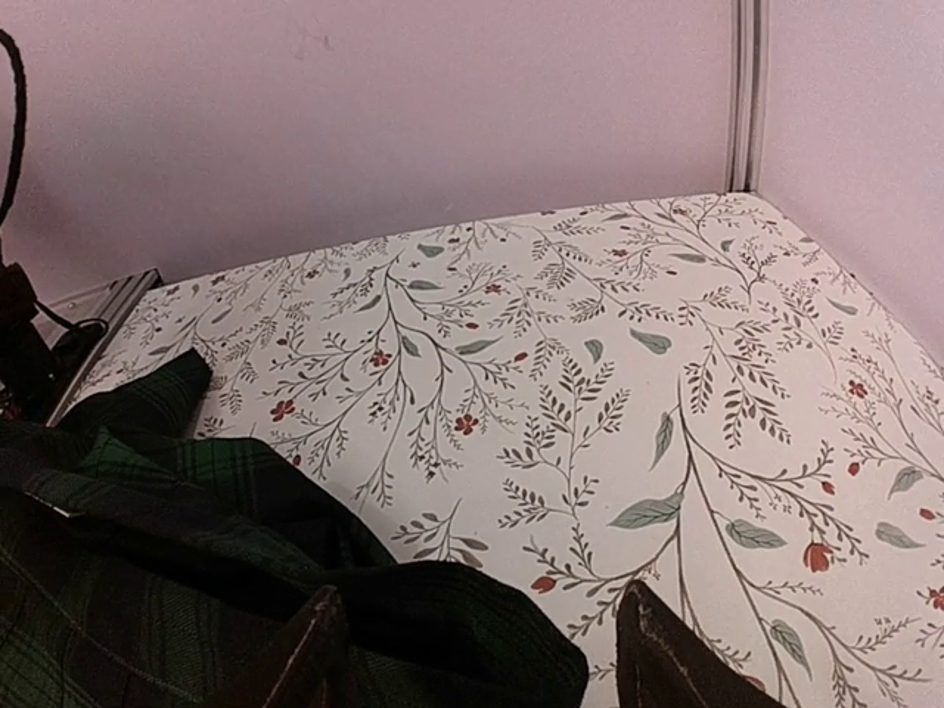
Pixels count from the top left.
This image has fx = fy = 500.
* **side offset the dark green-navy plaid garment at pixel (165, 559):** left 115 millimetres
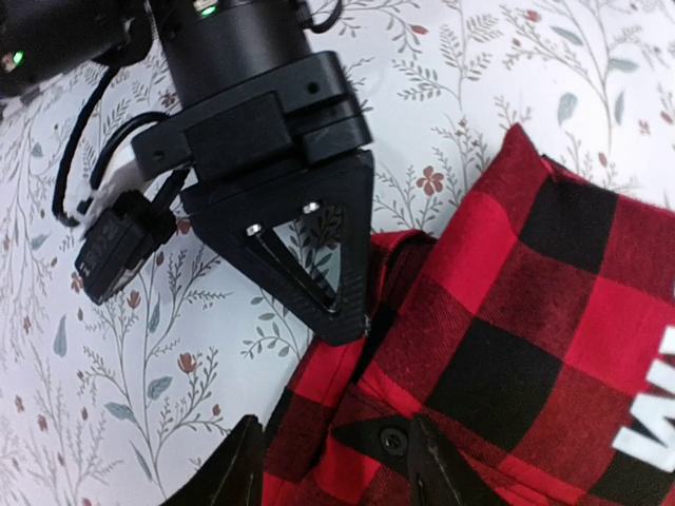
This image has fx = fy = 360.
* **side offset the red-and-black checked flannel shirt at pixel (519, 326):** right 67 millimetres
